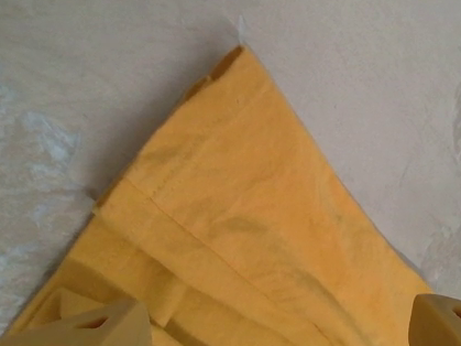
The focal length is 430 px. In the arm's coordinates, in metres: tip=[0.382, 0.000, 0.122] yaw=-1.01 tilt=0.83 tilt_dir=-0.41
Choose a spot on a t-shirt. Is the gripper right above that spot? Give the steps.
T-shirt: at (255, 228)
Going straight down, the gripper lands at: (106, 240)
Offset right in the image ~ 0.068 m
Offset up in the image ~ -0.001 m
Image right, in the arm's axes = (cos(yaw), sin(yaw)) = (cos(-1.01), sin(-1.01)) = (0.532, -0.847)
Image up, in the arm's axes = (-sin(yaw), cos(yaw)) = (0.847, 0.532)
Move = offset right * image right + offset up * image up = 0.068 * (0.532, -0.847) + (-0.001) * (0.847, 0.532) = (0.035, -0.058) m
Goal = tip + move = (0.382, 0.000) + (0.035, -0.058) = (0.417, -0.058) m
Distance to move = sqrt(0.035**2 + (-0.058)**2) = 0.068 m
Lined up (within 0.02 m)? 0.068 >= 0.02, so no
